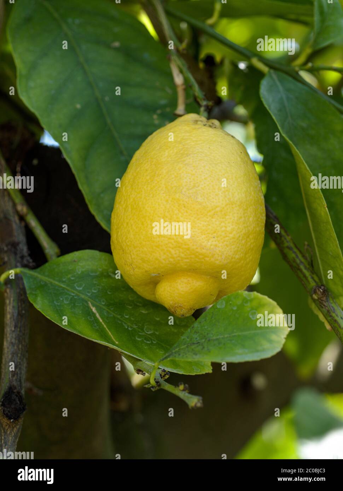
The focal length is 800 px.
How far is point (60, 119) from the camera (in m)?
0.442
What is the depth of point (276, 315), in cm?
34.4
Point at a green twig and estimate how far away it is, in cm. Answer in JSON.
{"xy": [175, 390], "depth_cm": 33.9}
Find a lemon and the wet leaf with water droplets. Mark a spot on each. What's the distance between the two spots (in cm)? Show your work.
Lemon: at (189, 217), depth ≈ 35.9 cm
Wet leaf with water droplets: at (105, 308), depth ≈ 39.8 cm
Gap across the image ≈ 6.0 cm
Depth gap = 39.8 - 35.9 = 3.9 cm
Total distance = √(gap across the image² + depth gap²) = √(6.0² + 3.9²) = 7.2 cm
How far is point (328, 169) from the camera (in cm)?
41.3
